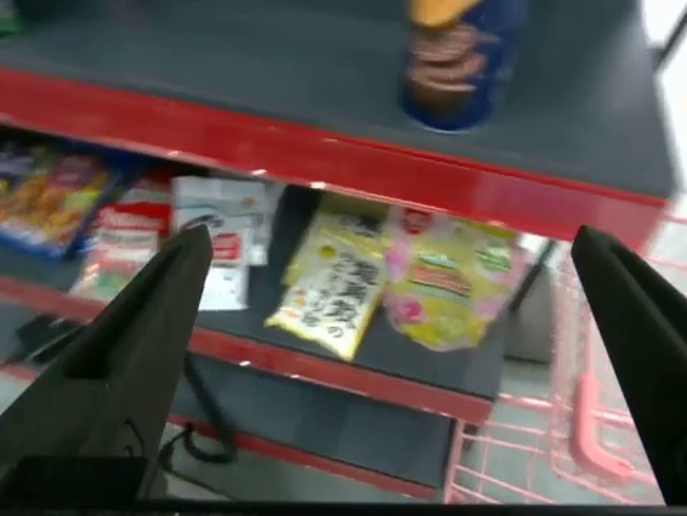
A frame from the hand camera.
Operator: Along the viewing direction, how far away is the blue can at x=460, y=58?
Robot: 25.8 centimeters
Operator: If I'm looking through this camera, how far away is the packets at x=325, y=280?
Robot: 69.1 centimeters
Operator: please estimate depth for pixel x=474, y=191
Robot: 30.3 centimeters
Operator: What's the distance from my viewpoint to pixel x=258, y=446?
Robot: 100.0 centimeters
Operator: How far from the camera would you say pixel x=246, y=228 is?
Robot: 71.7 centimeters
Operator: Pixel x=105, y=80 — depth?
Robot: 33.2 centimeters
